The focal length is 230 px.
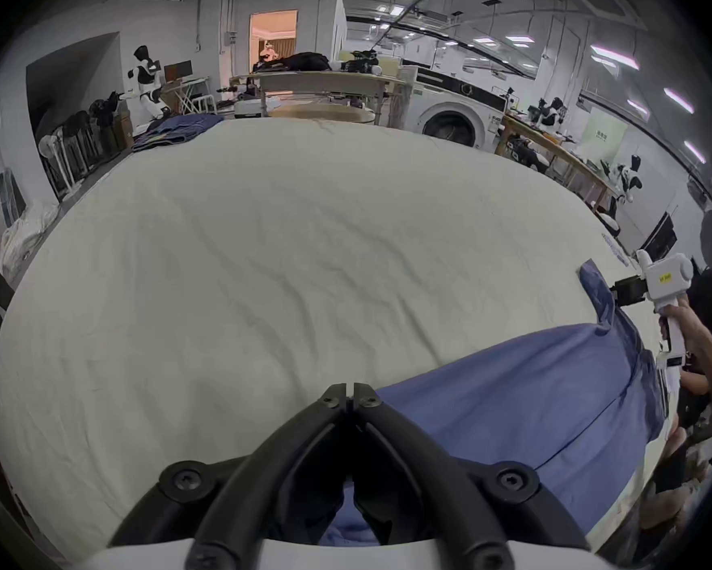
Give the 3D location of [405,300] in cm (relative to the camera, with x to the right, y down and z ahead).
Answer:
(4.7, 1.5, 21.3)

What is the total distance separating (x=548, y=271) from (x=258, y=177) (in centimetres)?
49.2

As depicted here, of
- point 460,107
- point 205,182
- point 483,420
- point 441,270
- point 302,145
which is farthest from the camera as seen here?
point 460,107

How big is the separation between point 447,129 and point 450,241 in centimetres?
126.6

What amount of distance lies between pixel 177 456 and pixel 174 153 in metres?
0.615

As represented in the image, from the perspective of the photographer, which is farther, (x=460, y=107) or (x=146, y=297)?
(x=460, y=107)

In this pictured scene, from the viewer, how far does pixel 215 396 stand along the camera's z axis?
0.134 metres

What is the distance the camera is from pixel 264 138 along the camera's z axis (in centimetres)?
45.3

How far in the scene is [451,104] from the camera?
95.1cm

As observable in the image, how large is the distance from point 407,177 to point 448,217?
123 millimetres

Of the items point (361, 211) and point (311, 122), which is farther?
point (311, 122)

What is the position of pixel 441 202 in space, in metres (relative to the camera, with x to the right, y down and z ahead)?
(0.141, -0.135, 0.347)

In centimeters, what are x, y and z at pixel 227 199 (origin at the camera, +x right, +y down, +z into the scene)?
(-18.0, -12.1, 27.8)

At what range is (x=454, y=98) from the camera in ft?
3.005

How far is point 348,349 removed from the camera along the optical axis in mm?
176

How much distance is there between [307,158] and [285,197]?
0.152m

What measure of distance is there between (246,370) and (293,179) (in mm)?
292

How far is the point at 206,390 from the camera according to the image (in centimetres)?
13.5

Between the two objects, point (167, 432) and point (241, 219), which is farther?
point (241, 219)

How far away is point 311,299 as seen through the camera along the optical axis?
200 mm

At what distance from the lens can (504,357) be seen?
17.0 cm

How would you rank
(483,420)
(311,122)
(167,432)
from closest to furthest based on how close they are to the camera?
1. (167,432)
2. (483,420)
3. (311,122)

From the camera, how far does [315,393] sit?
0.151 metres
